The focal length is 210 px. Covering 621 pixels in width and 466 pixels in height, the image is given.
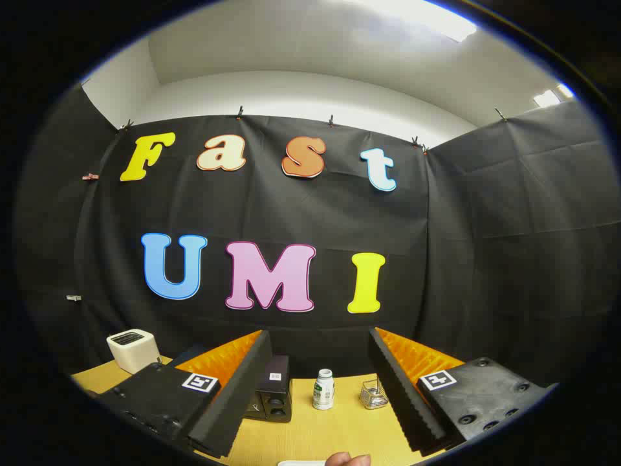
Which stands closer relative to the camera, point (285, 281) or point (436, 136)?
point (285, 281)

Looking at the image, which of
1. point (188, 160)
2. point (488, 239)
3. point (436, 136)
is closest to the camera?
point (488, 239)

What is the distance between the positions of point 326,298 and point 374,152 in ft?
3.022

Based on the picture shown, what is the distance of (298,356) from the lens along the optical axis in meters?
0.754

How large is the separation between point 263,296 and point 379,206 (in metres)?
0.715

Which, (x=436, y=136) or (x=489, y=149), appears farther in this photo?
(x=436, y=136)

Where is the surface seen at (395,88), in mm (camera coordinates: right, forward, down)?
(762, 1419, -1573)

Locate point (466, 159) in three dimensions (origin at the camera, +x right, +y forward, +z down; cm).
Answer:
(86.0, 88.5, -48.9)

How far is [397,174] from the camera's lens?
1.070m

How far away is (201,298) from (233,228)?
362 millimetres

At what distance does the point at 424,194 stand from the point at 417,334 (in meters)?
0.888

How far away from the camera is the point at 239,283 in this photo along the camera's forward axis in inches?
31.35

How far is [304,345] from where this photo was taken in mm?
772

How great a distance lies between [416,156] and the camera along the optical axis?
1.142 m

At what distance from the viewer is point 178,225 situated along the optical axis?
805mm

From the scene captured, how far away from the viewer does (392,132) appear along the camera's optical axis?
122.0 centimetres

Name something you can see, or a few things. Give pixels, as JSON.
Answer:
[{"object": "light wooden table", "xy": [317, 433]}]

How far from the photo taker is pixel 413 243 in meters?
0.982
